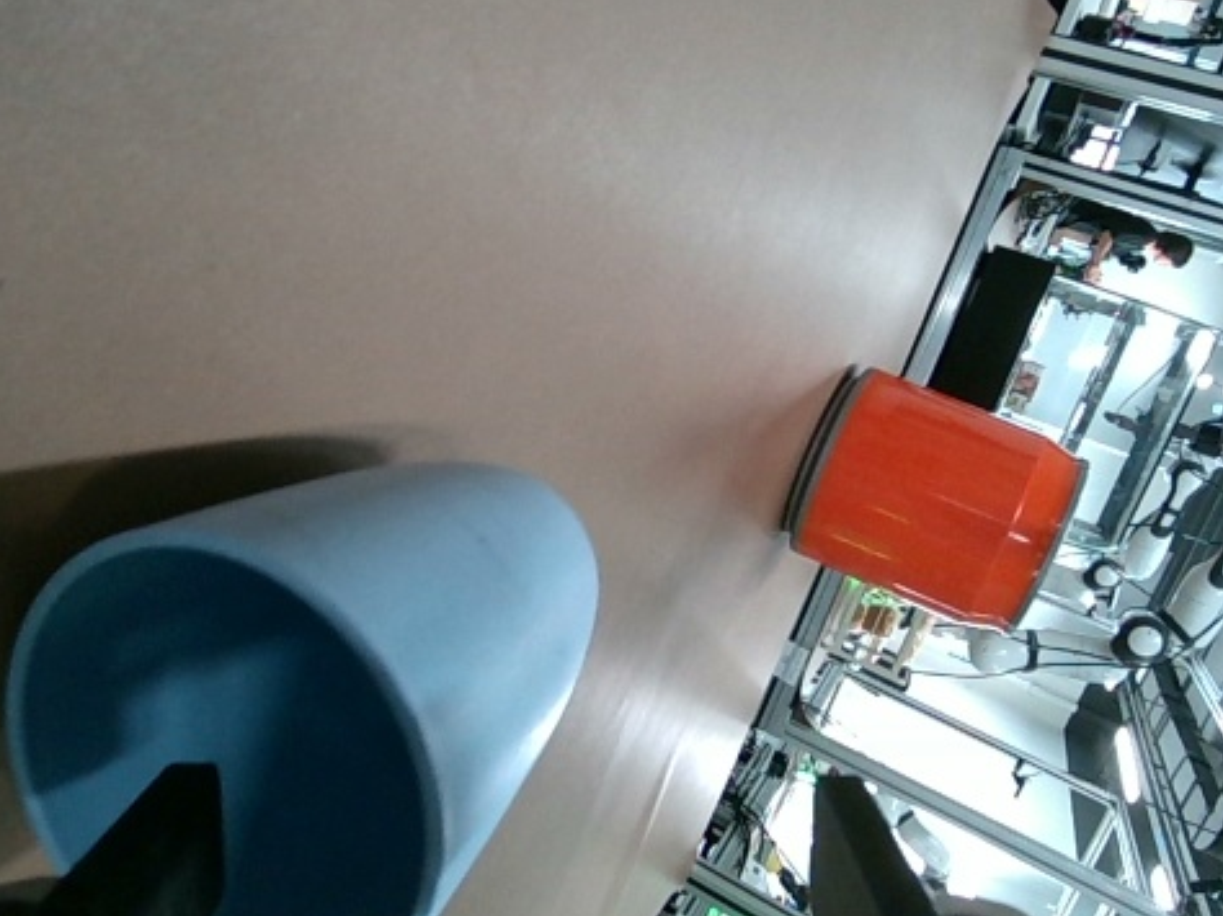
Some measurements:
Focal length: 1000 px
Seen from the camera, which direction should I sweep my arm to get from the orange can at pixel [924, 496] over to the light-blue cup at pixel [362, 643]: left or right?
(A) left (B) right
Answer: A
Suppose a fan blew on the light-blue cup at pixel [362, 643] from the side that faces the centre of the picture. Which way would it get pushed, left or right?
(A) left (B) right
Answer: A
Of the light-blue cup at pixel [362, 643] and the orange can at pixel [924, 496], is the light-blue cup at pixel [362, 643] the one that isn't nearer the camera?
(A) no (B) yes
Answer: A
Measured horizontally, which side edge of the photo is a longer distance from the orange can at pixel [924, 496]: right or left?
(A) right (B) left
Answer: B
